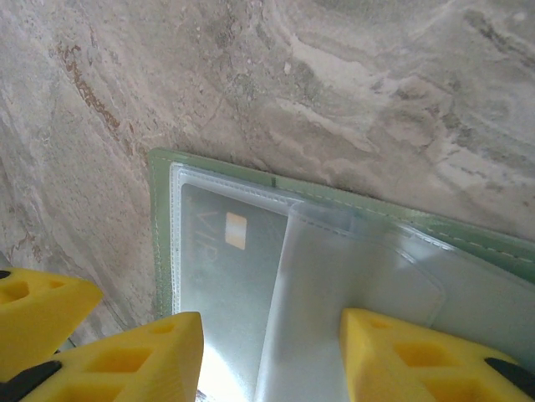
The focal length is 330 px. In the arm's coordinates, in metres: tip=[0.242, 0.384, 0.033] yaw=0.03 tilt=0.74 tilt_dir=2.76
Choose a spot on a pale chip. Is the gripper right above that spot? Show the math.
Pale chip: at (236, 231)
Going straight down, the gripper lands at: (294, 310)
Error right in the image ≈ -0.022 m
Error up in the image ≈ 0.022 m
Image right, in the arm's axes = (cos(yaw), sin(yaw)) = (cos(0.03), sin(0.03)) = (1.000, 0.030)
Image up, in the arm's axes = (-sin(yaw), cos(yaw)) = (-0.030, 1.000)
Move = error right × image right + error up × image up = -0.022 × (1.000, 0.030) + 0.022 × (-0.030, 1.000) = (-0.023, 0.021) m
Goal = tip + move = (0.242, 0.384) + (-0.023, 0.021) = (0.219, 0.405) m
Distance to move = √((-0.023)² + 0.021²) = 0.031 m
Lined up (within 0.02 m)? 0.031 ≥ 0.02, so no
